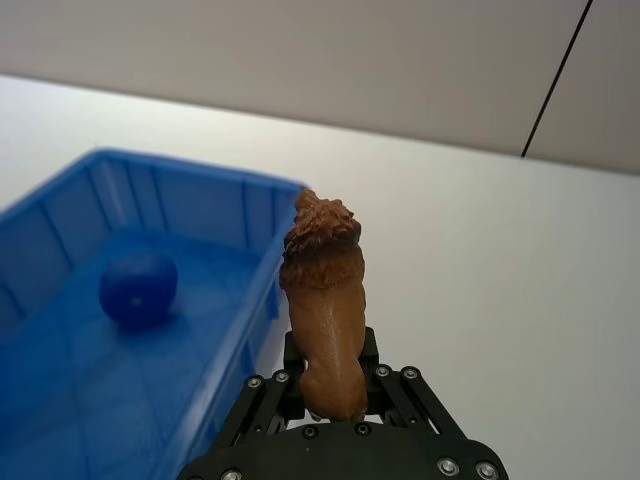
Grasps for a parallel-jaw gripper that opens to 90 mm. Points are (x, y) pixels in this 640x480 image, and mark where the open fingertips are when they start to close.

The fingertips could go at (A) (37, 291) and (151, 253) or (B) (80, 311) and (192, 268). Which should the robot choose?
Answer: B

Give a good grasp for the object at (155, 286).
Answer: [[84, 334], [196, 269]]

